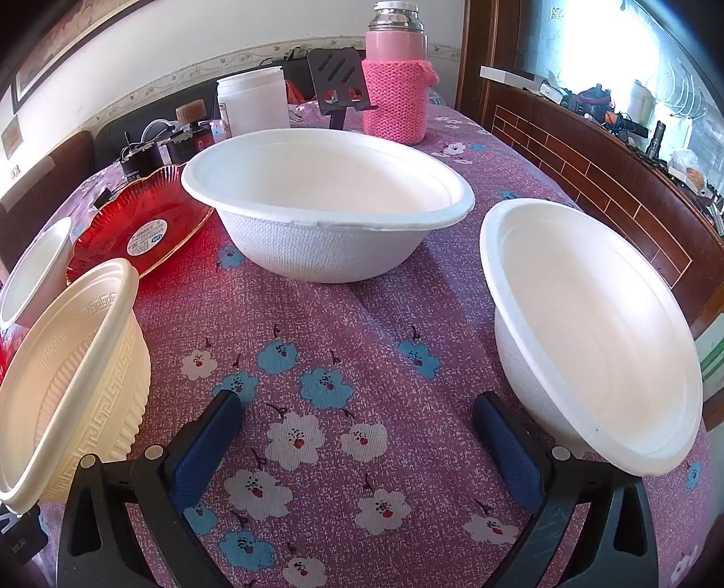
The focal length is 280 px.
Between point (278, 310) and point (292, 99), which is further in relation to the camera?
point (292, 99)

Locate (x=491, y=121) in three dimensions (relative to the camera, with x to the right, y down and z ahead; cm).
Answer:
(60.3, -85.8, 92.5)

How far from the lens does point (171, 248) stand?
187 mm

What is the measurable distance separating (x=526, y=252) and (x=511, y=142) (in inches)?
42.67

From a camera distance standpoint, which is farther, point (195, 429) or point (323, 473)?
point (323, 473)

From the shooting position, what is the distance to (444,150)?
279 mm

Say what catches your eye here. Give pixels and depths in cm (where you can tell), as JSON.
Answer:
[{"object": "knitted sleeve", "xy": [396, 86], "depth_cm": 22.3}, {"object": "white paper bowl", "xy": [326, 213]}, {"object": "wooden cabinet", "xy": [602, 181]}, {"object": "white jar", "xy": [254, 104], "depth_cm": 24.3}, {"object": "black phone stand", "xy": [337, 82], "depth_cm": 21.7}, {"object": "cream bowl", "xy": [72, 371]}]

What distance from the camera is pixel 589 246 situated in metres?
0.128

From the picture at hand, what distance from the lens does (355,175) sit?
18.5 cm

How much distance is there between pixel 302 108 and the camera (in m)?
0.424

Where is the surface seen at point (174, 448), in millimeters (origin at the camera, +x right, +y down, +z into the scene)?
(-58, 43, 67)

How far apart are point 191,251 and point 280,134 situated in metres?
0.112

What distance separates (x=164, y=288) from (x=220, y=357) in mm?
81

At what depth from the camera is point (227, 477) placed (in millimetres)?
98

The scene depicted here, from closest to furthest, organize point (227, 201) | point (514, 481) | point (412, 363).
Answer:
point (514, 481) → point (227, 201) → point (412, 363)

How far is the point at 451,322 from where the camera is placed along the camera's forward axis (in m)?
0.145

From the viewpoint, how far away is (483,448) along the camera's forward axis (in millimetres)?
103

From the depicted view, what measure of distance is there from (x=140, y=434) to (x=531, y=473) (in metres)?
0.174
